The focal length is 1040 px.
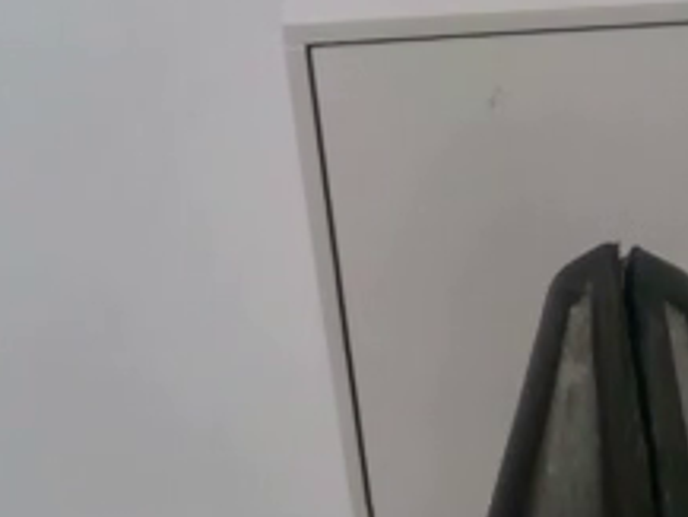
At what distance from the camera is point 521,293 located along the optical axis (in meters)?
0.650

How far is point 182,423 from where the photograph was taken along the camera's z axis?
3.770ft

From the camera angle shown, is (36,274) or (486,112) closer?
(486,112)

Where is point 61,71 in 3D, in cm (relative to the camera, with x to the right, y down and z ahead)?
(-22.4, -15.2, 92.2)

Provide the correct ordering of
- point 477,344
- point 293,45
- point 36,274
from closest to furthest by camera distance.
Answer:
1. point 293,45
2. point 477,344
3. point 36,274

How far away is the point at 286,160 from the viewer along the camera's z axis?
94.9 cm

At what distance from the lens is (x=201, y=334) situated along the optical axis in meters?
1.082

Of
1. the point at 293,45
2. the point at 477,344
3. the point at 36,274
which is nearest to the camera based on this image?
the point at 293,45

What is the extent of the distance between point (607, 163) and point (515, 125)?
6.3cm

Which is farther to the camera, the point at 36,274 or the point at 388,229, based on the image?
the point at 36,274

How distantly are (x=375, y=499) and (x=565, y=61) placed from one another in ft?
1.146

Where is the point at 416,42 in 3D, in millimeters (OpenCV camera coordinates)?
(40, -112, 551)

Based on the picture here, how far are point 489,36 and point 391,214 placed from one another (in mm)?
119

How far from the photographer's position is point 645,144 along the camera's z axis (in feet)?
1.942

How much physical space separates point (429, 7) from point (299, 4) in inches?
2.65

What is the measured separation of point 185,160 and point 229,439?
34.4 cm

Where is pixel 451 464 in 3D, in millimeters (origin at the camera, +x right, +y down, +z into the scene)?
(78, 148, 740)

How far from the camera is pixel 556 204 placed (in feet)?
2.015

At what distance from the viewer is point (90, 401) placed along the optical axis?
44.36 inches

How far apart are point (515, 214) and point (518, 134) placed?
5.3 centimetres

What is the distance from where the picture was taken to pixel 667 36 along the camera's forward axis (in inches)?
21.81

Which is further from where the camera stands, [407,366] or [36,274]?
[36,274]

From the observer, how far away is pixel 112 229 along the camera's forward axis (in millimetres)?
1011
